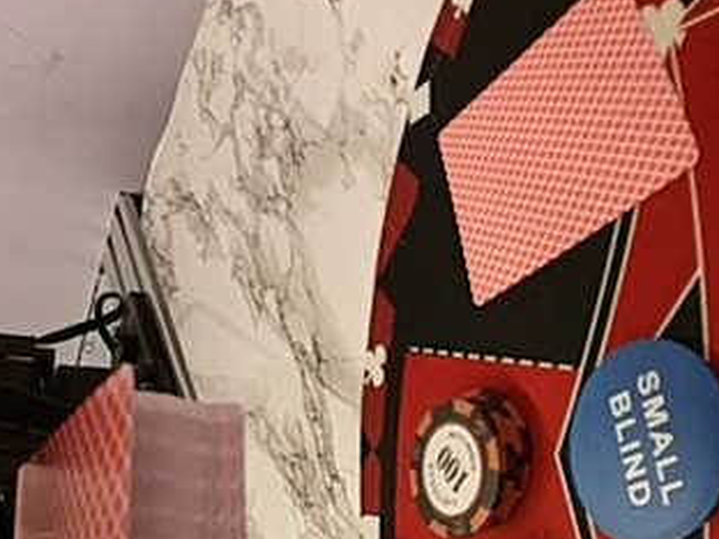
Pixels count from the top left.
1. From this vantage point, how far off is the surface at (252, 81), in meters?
0.42
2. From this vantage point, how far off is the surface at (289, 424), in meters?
0.34
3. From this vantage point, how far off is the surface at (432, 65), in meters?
0.28
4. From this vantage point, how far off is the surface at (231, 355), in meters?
0.40
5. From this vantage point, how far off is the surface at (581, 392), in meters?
0.20
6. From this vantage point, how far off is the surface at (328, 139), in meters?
0.34
